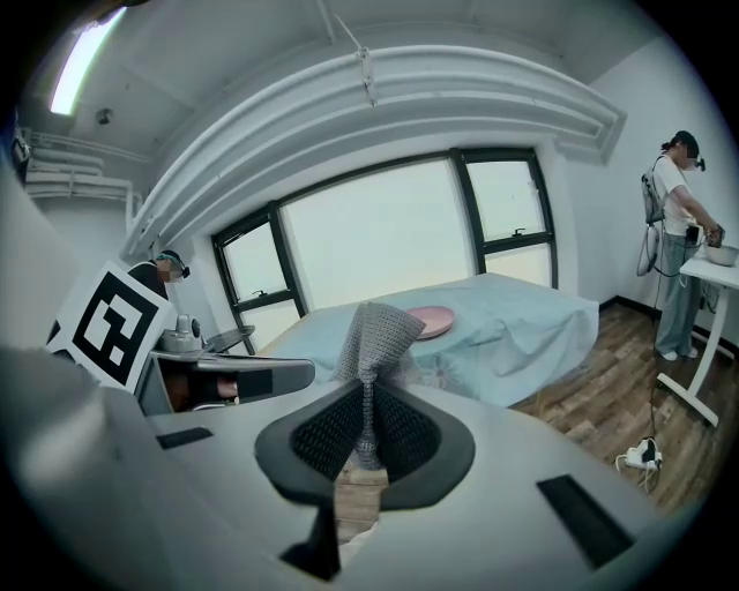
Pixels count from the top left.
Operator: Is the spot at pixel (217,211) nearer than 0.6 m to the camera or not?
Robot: nope
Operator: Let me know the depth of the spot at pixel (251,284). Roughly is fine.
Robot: The camera is 1.8 m from the spot at pixel (251,284).
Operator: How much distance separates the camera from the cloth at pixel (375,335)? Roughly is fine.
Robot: I'd say 0.1 m.
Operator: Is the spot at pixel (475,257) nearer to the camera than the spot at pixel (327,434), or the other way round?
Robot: The spot at pixel (327,434) is nearer.
